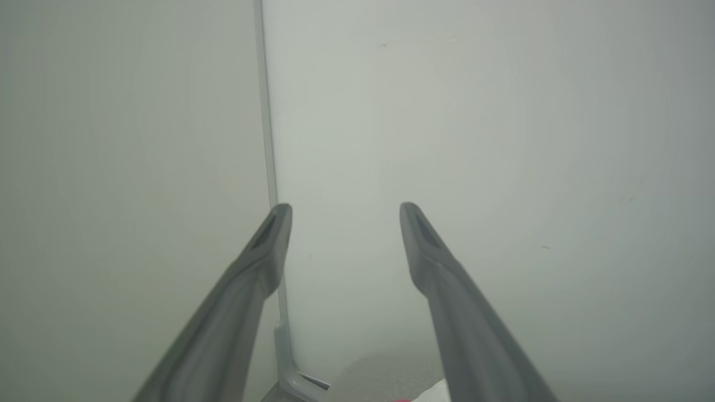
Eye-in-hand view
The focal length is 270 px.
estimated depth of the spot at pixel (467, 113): 51.2 centimeters
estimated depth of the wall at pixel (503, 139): 49.2 centimeters
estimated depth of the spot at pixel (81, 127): 38.3 centimeters
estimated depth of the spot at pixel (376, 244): 64.0 centimeters
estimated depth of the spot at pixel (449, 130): 53.1 centimeters
